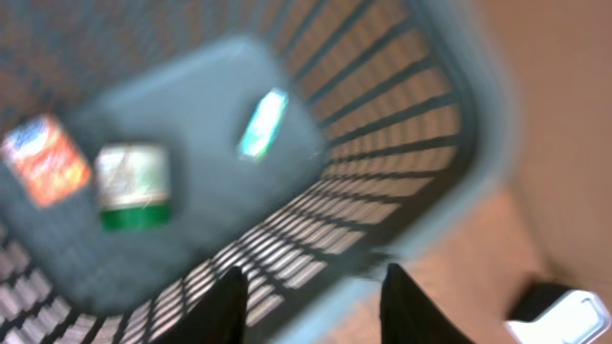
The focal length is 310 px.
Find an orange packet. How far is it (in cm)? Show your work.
Position in the image: (45, 161)
Endpoints: (22, 125), (68, 195)
Size in pixels = √((68 − 22)² + (195 − 125)²) = 84 px
Physical size ≈ 8.3 cm
Distance = focal length × physical size ÷ size in pixels = 310 × 8.3 ÷ 84 = 30.6 cm
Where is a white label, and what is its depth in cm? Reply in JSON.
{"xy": [130, 163], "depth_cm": 31.6}
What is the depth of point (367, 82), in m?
0.316
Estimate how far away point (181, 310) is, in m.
0.279
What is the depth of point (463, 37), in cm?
22.1
